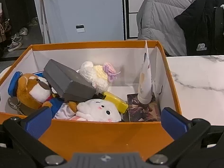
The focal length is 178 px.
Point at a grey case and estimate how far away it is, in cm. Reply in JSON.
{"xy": [67, 82], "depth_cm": 26.9}
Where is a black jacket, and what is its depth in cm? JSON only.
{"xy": [202, 30], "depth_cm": 70.5}
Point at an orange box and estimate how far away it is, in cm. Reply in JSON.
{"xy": [105, 134], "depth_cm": 20.6}
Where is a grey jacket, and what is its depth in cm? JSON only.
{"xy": [164, 18], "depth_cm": 82.1}
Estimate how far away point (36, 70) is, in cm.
42.2
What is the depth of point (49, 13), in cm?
175.7
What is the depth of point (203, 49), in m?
0.709
